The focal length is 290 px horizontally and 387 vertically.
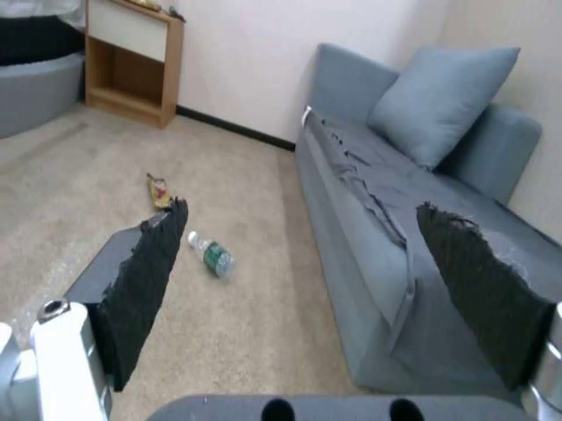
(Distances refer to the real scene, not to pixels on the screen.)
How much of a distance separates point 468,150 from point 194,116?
1574 millimetres

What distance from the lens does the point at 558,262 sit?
82.2cm

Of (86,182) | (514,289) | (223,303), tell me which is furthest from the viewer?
(86,182)

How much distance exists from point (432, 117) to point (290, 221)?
28.78 inches

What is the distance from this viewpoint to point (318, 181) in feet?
3.872

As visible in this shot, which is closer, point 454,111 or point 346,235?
point 346,235

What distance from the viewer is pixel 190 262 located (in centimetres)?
85.8

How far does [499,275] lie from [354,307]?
0.668 metres

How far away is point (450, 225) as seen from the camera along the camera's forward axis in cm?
10.5

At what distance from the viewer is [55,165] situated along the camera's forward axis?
1.004 meters

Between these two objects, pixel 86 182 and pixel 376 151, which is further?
pixel 376 151

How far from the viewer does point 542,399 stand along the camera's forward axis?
0.236 ft

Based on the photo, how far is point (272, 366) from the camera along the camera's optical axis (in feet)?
2.235

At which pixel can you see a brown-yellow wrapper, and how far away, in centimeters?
(158, 192), 107.0 centimeters

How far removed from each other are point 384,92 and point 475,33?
0.514 metres

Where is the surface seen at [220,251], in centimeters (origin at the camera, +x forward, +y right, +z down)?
(83.1, -17.7, 8.8)

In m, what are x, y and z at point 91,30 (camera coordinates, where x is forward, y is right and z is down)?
(1.388, -0.933, -0.672)

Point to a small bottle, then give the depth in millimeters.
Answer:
(212, 256), 825 millimeters

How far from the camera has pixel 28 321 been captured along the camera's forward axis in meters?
0.576
